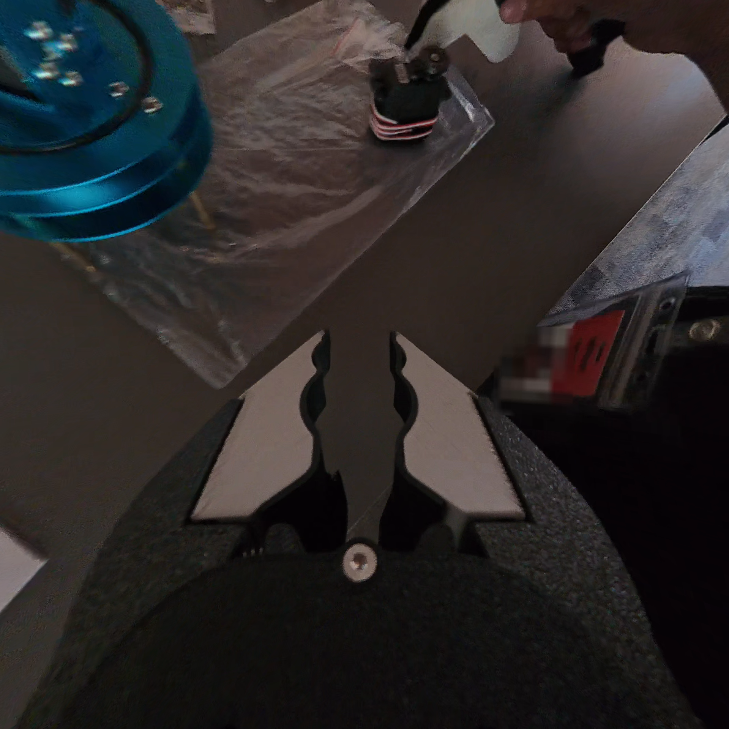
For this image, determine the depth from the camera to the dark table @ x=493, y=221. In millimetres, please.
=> The image puts the dark table @ x=493, y=221 at a depth of 235 millimeters.
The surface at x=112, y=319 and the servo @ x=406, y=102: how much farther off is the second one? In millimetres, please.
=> The distance from the camera to the servo @ x=406, y=102 exceeds that to the surface at x=112, y=319 by 31 millimeters.
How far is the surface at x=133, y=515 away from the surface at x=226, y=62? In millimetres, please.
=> The distance from the surface at x=133, y=515 to the surface at x=226, y=62 is 305 millimeters.
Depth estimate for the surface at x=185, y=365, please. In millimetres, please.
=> The camera is separated from the surface at x=185, y=365 by 177 millimeters.
